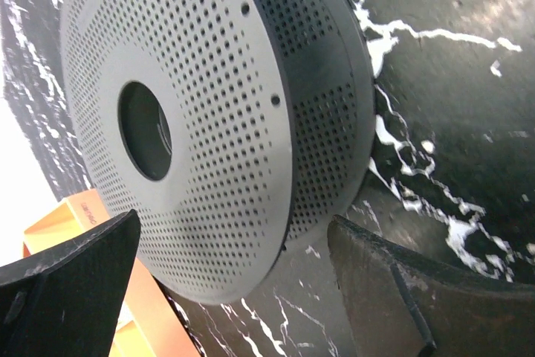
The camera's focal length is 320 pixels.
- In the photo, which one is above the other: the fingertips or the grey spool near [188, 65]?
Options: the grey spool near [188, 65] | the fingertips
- the grey spool near [188, 65]
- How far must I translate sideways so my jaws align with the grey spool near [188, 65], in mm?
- 16 mm left.
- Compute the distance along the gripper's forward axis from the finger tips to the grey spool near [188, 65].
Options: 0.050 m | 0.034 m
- 0.034 m
